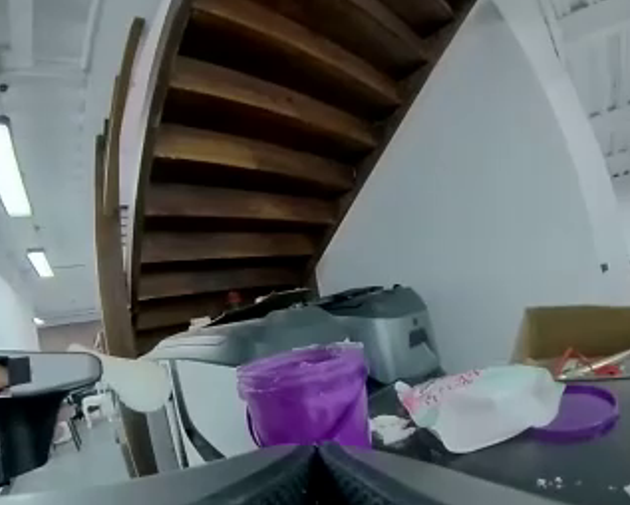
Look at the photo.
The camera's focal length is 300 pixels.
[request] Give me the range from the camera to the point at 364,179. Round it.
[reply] 184 cm
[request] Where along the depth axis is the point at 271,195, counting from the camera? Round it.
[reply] 170 cm
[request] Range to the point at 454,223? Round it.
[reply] 145 cm
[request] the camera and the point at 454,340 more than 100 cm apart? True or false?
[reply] True
